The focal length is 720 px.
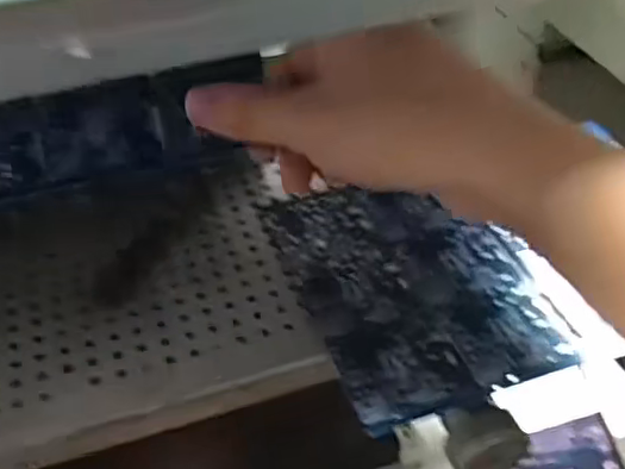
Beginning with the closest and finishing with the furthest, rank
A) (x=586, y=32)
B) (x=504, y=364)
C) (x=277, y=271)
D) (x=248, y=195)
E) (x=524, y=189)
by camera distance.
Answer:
(x=524, y=189) → (x=504, y=364) → (x=277, y=271) → (x=248, y=195) → (x=586, y=32)

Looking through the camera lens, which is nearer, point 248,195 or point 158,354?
point 158,354

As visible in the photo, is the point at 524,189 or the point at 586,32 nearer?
the point at 524,189

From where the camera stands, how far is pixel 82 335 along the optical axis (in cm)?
29.9

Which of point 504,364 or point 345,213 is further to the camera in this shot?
point 345,213

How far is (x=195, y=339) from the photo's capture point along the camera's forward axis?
29.6cm

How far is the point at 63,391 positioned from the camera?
0.918ft

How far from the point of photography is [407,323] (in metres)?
0.301

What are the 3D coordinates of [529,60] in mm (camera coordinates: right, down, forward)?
(324, -261, 1101)

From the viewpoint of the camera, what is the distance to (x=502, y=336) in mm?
294

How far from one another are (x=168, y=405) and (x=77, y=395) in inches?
1.44

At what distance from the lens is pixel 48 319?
1.003 feet

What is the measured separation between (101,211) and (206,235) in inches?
2.27

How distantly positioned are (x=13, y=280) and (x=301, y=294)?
0.131 metres

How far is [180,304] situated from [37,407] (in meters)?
0.071

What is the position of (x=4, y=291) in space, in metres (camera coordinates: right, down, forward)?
(-0.138, 0.025, 0.318)

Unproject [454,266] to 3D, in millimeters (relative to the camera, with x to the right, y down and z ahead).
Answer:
(63, 14, 324)

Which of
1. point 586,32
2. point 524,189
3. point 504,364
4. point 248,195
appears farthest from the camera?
point 586,32

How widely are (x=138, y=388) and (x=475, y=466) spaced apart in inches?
5.48

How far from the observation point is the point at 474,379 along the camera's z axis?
0.283m

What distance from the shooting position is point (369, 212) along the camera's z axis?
352mm

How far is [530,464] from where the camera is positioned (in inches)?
17.58
